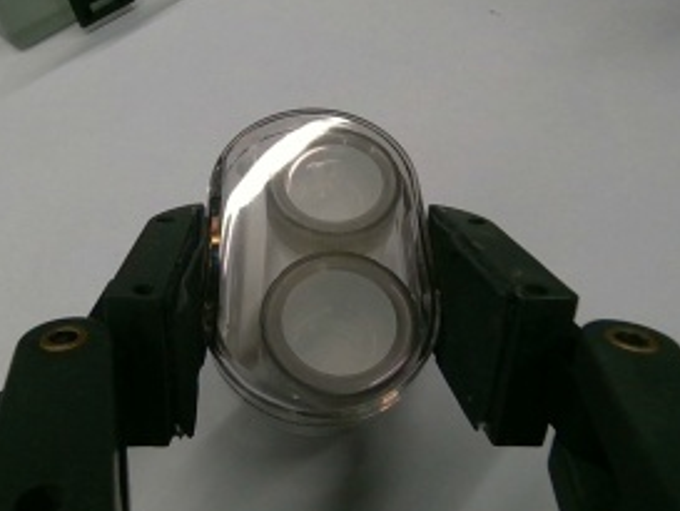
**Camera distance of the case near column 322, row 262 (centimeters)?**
8.8 centimeters

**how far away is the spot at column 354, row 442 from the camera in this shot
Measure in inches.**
4.6 inches

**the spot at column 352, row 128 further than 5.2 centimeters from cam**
yep

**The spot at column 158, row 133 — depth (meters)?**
0.171 meters

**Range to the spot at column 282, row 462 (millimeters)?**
113 millimeters

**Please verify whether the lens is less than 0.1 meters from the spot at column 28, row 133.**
nope

